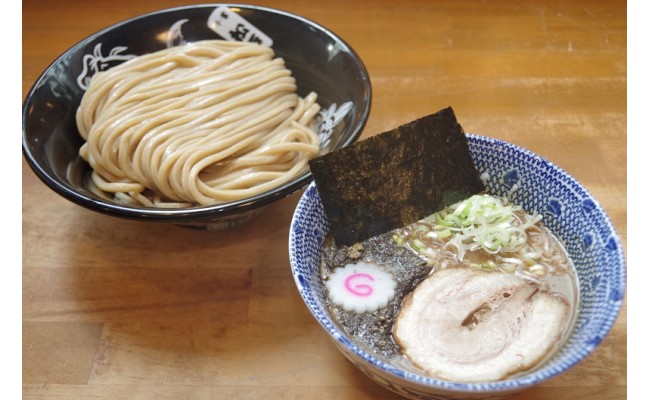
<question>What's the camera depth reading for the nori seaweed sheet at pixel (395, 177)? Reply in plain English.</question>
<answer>The distance between the lens and the nori seaweed sheet at pixel (395, 177) is 479 millimeters.</answer>
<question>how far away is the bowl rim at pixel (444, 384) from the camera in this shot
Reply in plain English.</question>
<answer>The camera's distance to the bowl rim at pixel (444, 384) comes out to 379 millimeters.</answer>
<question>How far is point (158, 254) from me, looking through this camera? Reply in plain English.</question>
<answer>Point (158, 254) sits 538 millimeters from the camera.</answer>
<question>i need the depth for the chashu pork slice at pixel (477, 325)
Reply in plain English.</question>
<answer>Relative to the camera, the chashu pork slice at pixel (477, 325) sits at a depth of 430 millimeters.</answer>
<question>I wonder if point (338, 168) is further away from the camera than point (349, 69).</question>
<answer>no</answer>
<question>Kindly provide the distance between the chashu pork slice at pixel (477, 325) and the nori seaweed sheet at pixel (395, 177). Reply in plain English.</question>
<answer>Going straight from the chashu pork slice at pixel (477, 325) to the nori seaweed sheet at pixel (395, 177) covers 96 millimeters.</answer>
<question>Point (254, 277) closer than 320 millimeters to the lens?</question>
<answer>no</answer>
